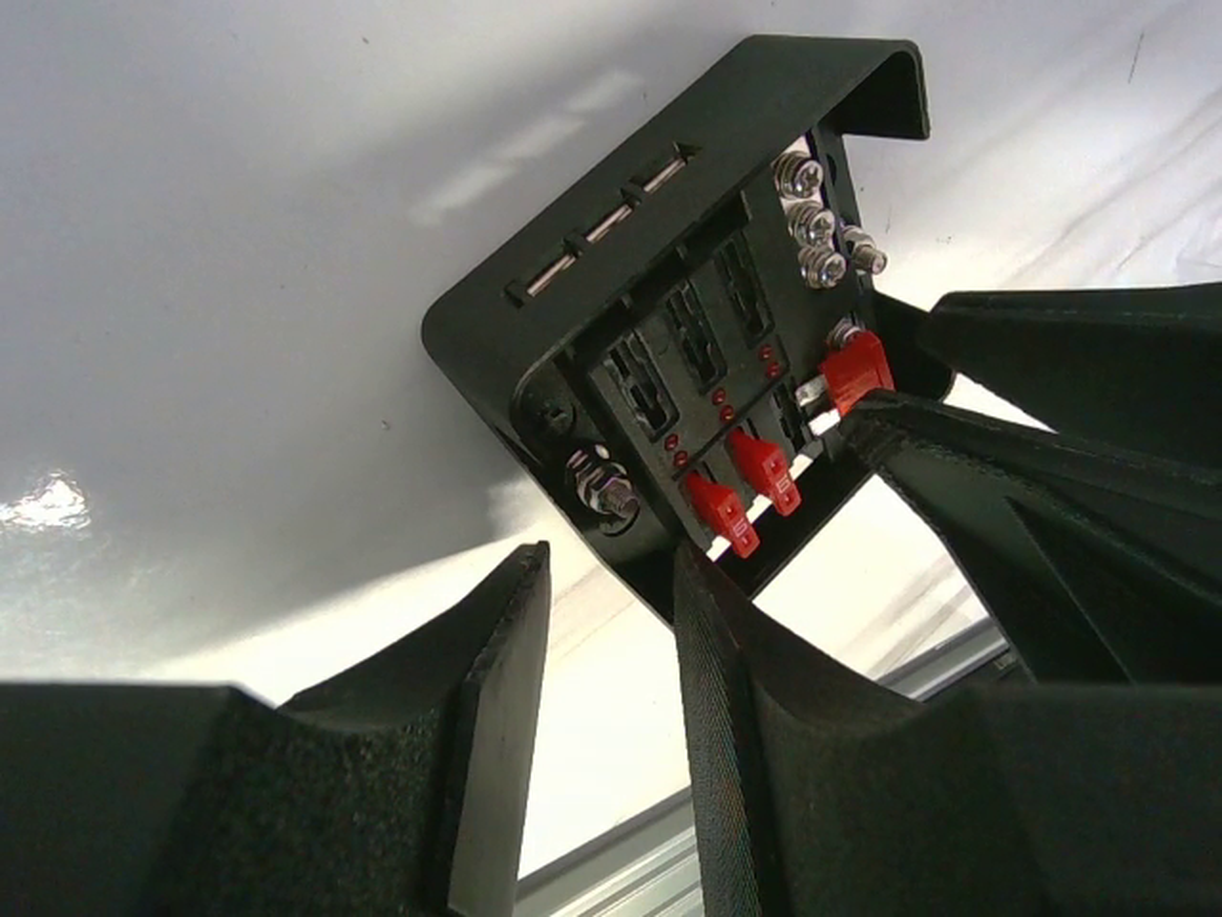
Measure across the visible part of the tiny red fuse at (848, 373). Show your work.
Real size ~ 1.3 cm
Edge pixels: (826, 386), (885, 354)
Size in the image = sqrt((885 - 826)**2 + (386 - 354)**2) = 67 px
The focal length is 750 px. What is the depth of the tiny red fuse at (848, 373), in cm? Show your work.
Distance = focal length * real size / size in the image = 750 * 1.3 / 67 = 14.6 cm
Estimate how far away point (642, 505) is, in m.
0.15
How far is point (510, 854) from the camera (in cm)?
9.3
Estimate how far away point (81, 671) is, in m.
0.12
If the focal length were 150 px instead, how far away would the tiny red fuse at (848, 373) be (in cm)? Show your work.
Distance = focal length * real size / size in the image = 150 * 1.3 / 67 = 2.9 cm
